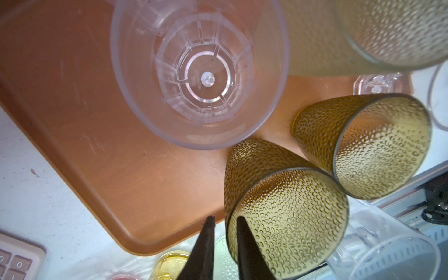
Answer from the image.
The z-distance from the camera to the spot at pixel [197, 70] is 0.157m.
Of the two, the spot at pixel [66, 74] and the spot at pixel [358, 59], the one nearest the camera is the spot at pixel [358, 59].
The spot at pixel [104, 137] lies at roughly 0.166m from the camera.
